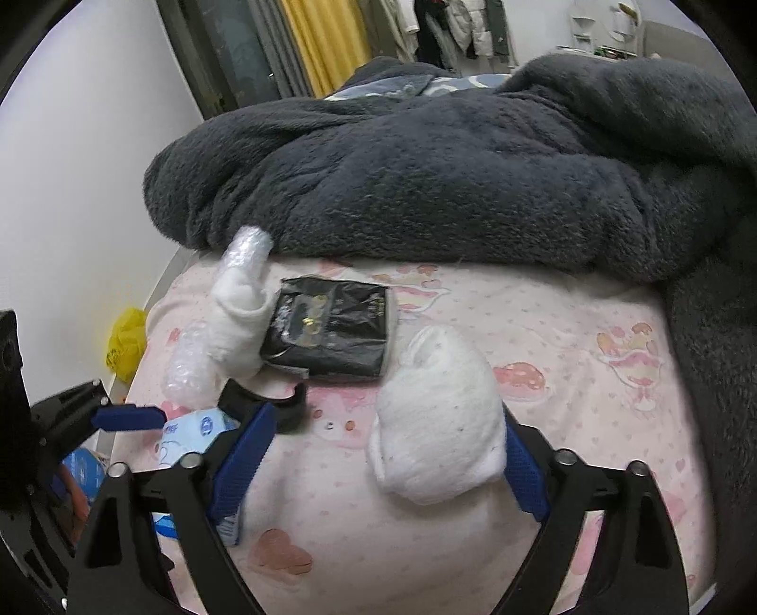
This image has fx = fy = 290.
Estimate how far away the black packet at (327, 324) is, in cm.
16.5
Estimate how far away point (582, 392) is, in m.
0.12
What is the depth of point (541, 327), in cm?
14.9
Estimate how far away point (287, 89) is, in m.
1.32
